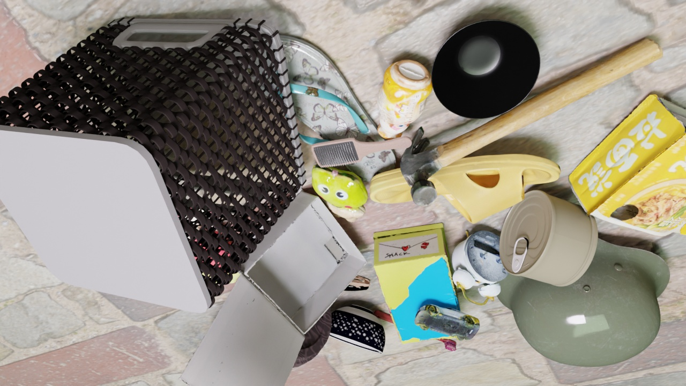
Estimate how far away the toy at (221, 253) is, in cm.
84.4
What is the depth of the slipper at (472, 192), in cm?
68.8
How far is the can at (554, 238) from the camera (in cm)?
71.6
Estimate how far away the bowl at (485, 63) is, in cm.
59.8
